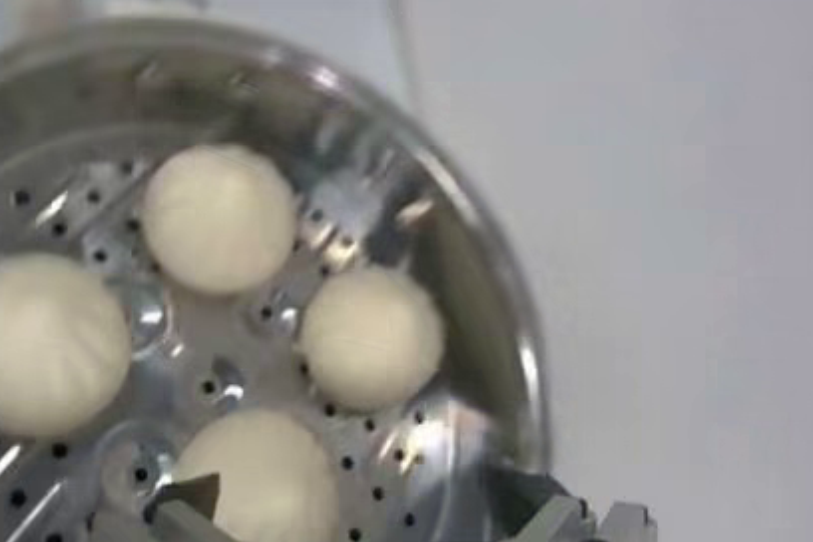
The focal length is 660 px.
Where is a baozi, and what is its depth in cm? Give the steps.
Pixel: (220, 218)
Endpoints: (142, 225), (295, 215)
Apparent size = sqrt((295 - 142)^2 + (225 - 215)^2) = 153 px
True size: about 7.5 cm
Distance from the camera = focal length * true size / apparent size = 660 * 7.5 / 153 = 32.4 cm
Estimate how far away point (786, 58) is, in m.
0.456
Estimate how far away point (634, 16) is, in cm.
47.4
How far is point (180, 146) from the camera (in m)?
0.354
